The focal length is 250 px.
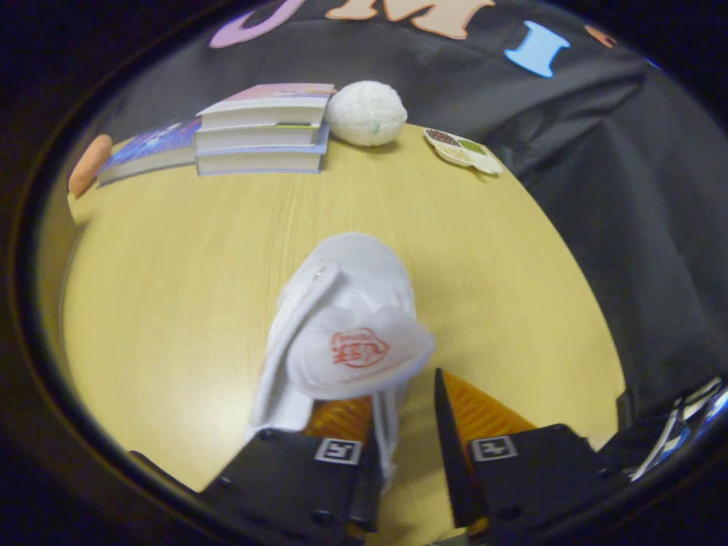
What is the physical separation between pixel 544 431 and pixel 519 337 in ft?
0.556

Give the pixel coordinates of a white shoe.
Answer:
(346, 318)

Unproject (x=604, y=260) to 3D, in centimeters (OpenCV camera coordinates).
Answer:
(72.6, -5.7, 49.6)

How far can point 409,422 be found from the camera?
0.459ft

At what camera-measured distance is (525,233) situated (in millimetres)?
329

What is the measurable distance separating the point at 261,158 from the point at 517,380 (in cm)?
38.3

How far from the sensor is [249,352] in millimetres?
152

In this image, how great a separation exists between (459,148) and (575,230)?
53.9 centimetres

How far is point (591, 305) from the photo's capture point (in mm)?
254

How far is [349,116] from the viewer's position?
0.284 metres

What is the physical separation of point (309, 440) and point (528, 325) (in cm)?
23.8

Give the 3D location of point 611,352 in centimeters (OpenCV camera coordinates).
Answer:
(34.3, 12.9, 20.1)

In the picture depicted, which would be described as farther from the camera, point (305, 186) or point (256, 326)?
point (305, 186)

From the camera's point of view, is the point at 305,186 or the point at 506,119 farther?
the point at 506,119

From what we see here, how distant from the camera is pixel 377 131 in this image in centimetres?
30.8

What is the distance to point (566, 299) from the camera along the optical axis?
0.819ft

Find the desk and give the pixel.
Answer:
[171, 288]

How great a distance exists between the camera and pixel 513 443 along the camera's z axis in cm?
5.2

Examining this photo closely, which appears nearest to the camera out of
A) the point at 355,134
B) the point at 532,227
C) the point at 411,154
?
the point at 355,134
